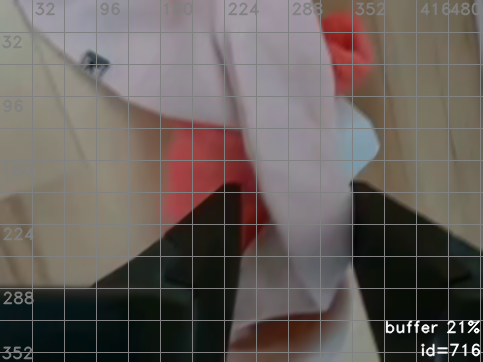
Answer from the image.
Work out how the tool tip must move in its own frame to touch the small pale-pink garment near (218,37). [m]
0.018m left, then 0.041m up, then 0.006m forward
